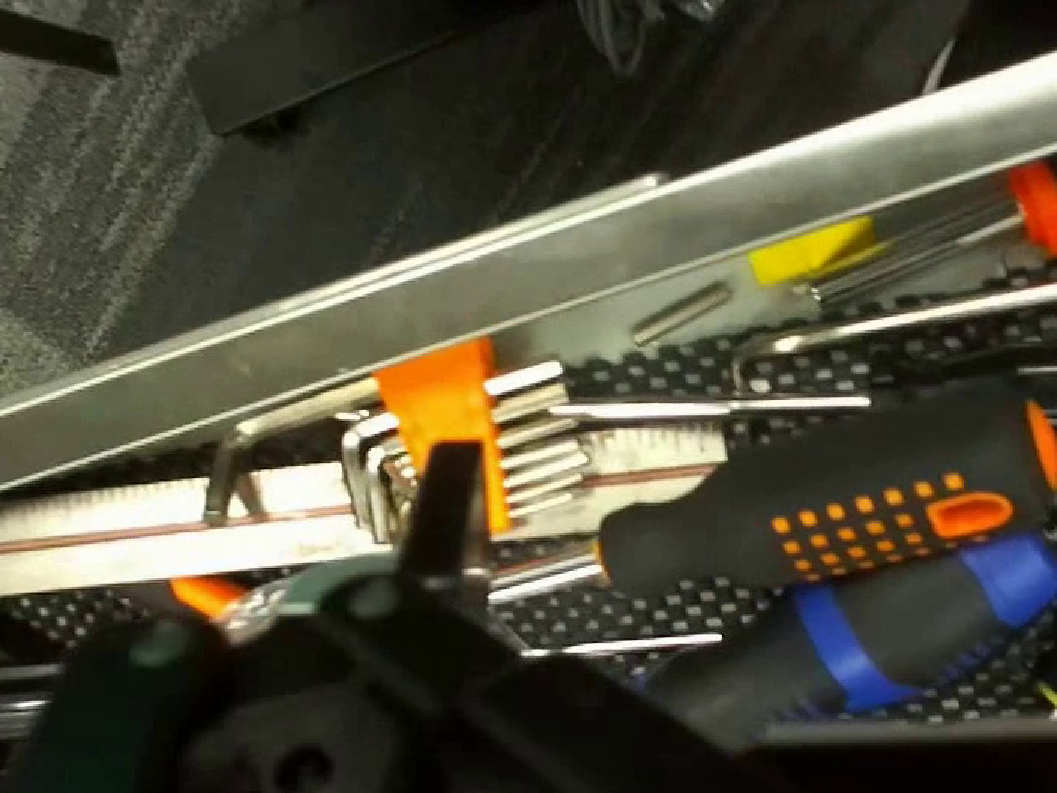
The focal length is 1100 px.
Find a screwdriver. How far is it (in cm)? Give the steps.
Pixel: (924, 475)
Opposite edges: (757, 447), (791, 584)
Apparent span = sqrt((791 - 757)**2 + (584 - 447)**2) = 141 px
True span ~ 3.2 cm
Distance = focal length * true span / apparent span = 1100 * 3.2 / 141 = 25.0 cm
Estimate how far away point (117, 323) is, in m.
1.056
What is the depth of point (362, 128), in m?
0.975
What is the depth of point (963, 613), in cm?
24.0
